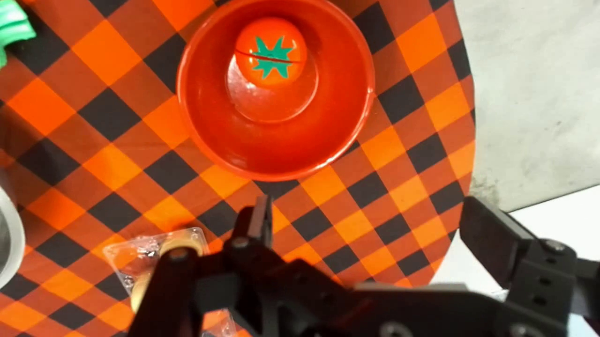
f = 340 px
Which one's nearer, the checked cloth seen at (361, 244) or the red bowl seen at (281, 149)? the red bowl
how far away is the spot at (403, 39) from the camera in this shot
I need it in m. approx. 0.322 m
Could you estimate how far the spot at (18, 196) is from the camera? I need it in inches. approx. 13.7 in
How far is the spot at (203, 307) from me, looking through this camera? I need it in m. approx. 0.111 m
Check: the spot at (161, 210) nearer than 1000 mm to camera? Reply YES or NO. YES
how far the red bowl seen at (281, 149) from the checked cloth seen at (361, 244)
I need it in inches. approx. 7.6 in
